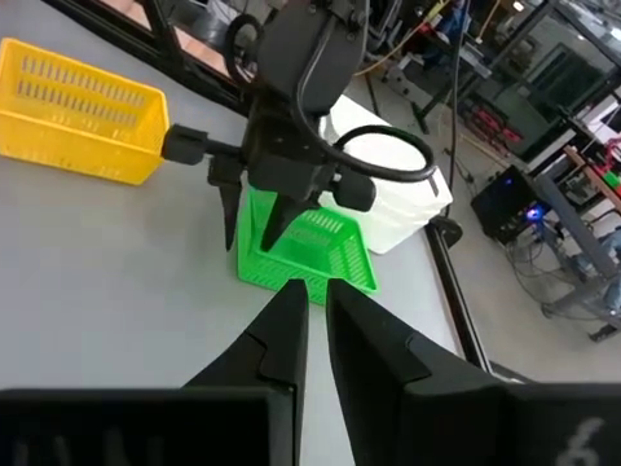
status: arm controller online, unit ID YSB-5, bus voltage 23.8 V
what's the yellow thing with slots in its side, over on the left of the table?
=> A plastic basket
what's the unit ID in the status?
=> The unit ID is YSB-5.
Is point <589, 297> nearer the camera than the green basket @ <320, 253>, or is it the reverse?
=> The green basket @ <320, 253> is nearer the lens.
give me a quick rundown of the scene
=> A gripper's dark jaws point over a pale tabletop holding yellow and green plastic baskets and a white box. Another black robot arm with a gripper reaches in from the top. Behind the table is a cluttered workspace with cables, frames and equipment on the floor.
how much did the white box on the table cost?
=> I can't tell the price of the white box from the photo.
What's the 3D distance the green basket @ <320, 253> to point <254, 308>? Round it.
=> About 0.14 metres apart.
From the camera's point of view, is point <8, 260> more than 0.2 metres away? Reply YES or NO.
=> YES
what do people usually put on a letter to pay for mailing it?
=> A postage stamp
How far does the camera sit from point <21, 55>? Round it.
=> Estimated at 0.37 metres.
